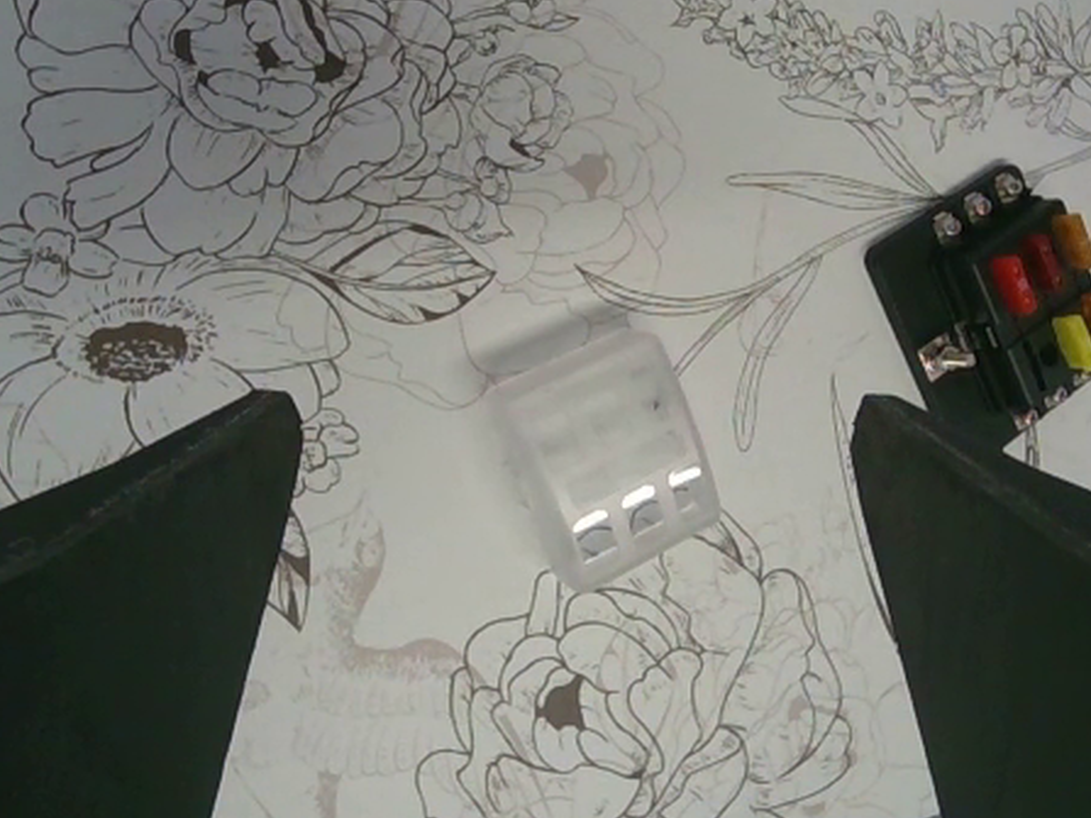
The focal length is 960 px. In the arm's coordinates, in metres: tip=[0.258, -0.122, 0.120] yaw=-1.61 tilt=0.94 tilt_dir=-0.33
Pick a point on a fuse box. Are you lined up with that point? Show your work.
Fuse box: at (1004, 301)
Spot straight below the gripper: (406, 366)
Gap right in the picture: about 0.187 m
Gap up in the picture: about 0.016 m
Picture right, in the arm's axes = (cos(yaw), sin(yaw)) = (cos(-1.61), sin(-1.61)) = (-0.039, -0.999)
Picture up, in the arm's axes = (-sin(yaw), cos(yaw)) = (0.999, -0.039)
Move = gap right * picture right + gap up * picture up = 0.187 * (-0.039, -0.999) + 0.016 * (0.999, -0.039) = (0.009, -0.187) m
New position = tip + move = (0.258, -0.122) + (0.009, -0.187) = (0.267, -0.309) m
Length of the move = sqrt(0.009^2 + (-0.187)^2) = 0.187 m
Lined up (within 0.02 m)? 0.187 >= 0.02, so no
